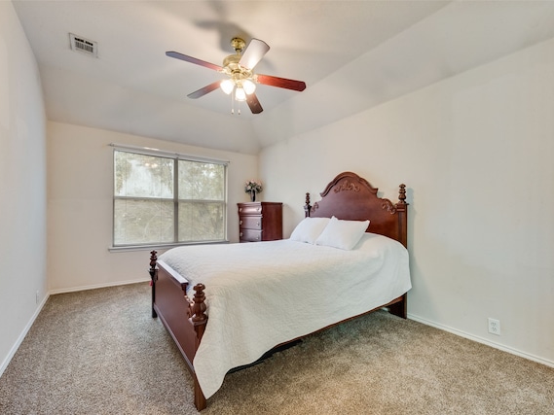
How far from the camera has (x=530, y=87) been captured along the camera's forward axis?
1.94 metres

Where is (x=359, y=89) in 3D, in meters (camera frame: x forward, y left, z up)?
(3.02, -1.01, 1.42)

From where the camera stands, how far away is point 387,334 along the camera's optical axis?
2382 mm

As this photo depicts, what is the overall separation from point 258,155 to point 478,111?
398 cm

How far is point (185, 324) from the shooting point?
182 cm

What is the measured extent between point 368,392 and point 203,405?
1032 millimetres

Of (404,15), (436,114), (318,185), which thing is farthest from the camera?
(318,185)

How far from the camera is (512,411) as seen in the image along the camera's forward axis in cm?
143

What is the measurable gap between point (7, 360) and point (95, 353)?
1.82 ft

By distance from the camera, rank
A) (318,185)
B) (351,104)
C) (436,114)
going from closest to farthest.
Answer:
(436,114)
(351,104)
(318,185)

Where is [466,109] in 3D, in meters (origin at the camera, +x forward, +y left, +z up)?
(2.31, -1.80, 0.93)

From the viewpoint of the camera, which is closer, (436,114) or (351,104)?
(436,114)

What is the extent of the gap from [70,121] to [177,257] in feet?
9.65

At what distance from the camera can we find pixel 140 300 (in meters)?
3.37

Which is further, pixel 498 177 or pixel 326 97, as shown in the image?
pixel 326 97

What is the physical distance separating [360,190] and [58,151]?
423 cm

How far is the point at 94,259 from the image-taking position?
3.95 metres

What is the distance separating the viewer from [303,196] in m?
4.27

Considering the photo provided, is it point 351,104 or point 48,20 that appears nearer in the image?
point 48,20

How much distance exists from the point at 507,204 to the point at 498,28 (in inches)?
56.0

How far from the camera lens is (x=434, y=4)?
1932mm

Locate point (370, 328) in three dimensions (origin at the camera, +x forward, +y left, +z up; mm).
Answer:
(2501, -946, -1221)

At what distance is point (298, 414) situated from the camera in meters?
1.45
